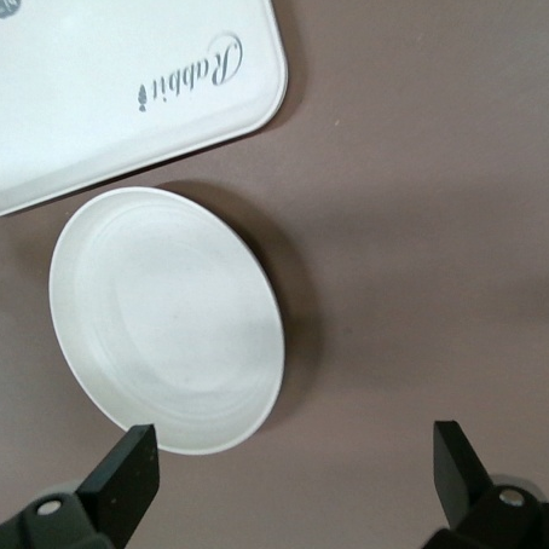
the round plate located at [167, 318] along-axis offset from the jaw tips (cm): 19.6
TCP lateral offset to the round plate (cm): left: 11.0
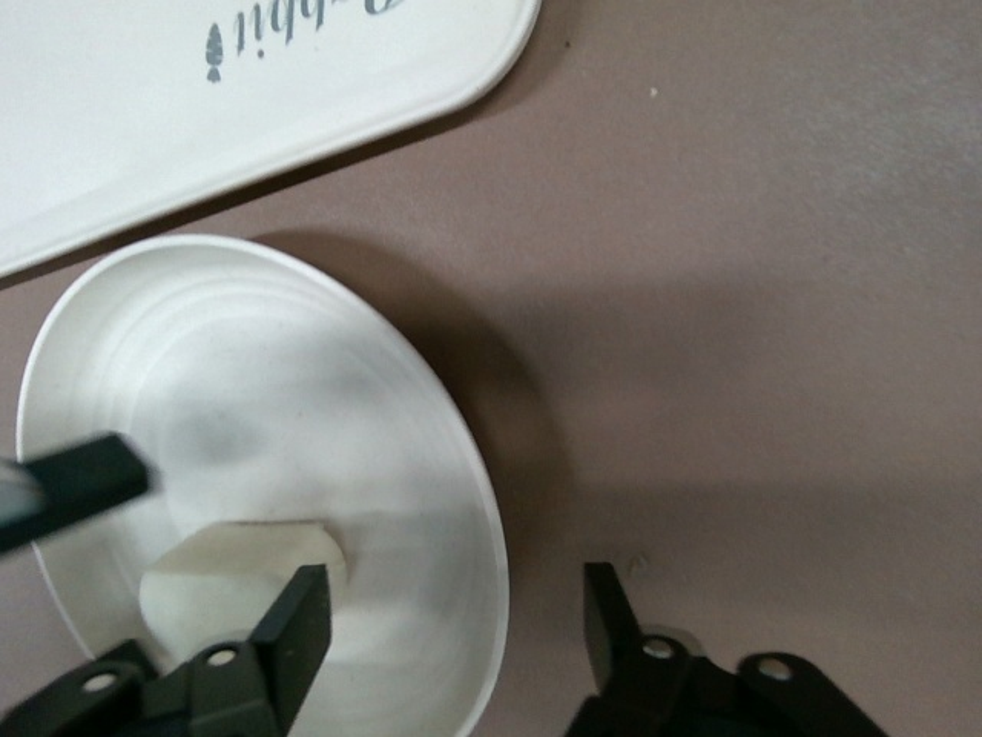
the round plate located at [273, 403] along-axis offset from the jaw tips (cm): 5.0
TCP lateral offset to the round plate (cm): left: 6.6
